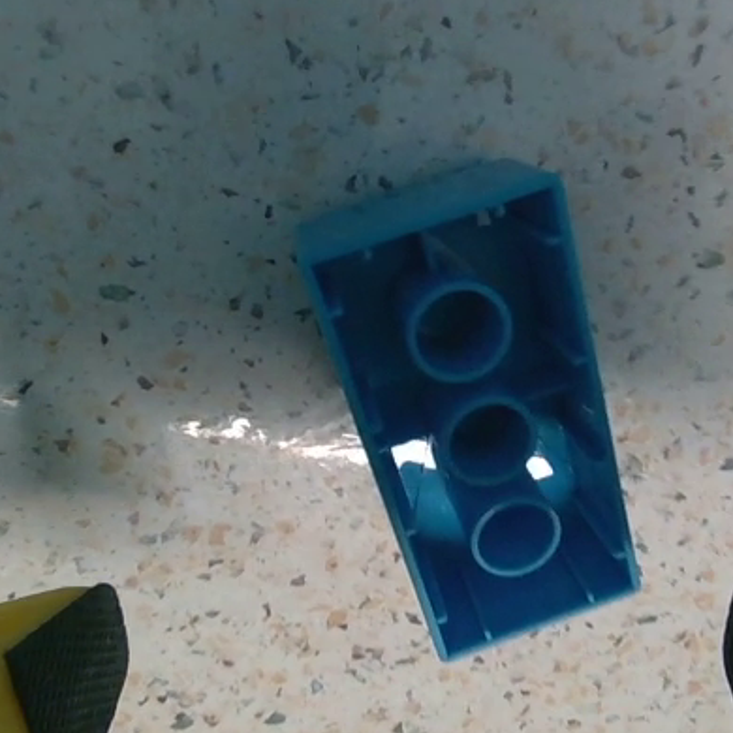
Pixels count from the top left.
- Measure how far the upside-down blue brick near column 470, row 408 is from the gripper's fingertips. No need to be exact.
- 1 in.
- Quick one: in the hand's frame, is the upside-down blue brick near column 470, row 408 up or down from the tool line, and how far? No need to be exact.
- 1 in up.
